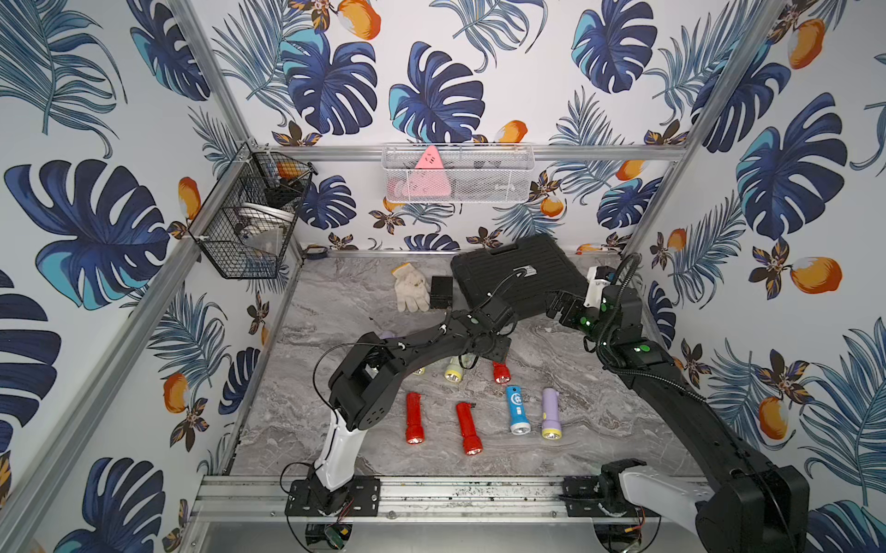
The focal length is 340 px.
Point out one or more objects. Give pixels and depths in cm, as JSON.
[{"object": "aluminium base rail", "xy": [429, 497], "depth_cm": 77.3}, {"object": "white work glove", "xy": [412, 291], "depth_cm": 112.5}, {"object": "pink triangle object", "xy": [422, 186], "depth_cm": 90.5}, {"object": "black wire basket", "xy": [243, 230], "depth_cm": 85.5}, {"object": "blue flashlight", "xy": [520, 422], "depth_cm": 83.5}, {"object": "purple flashlight", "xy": [551, 430], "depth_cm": 82.2}]
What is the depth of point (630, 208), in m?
1.139
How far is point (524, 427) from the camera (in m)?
0.834
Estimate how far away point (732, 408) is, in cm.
80.9
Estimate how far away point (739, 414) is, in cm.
78.9
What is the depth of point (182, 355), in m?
0.721
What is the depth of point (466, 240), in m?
1.258
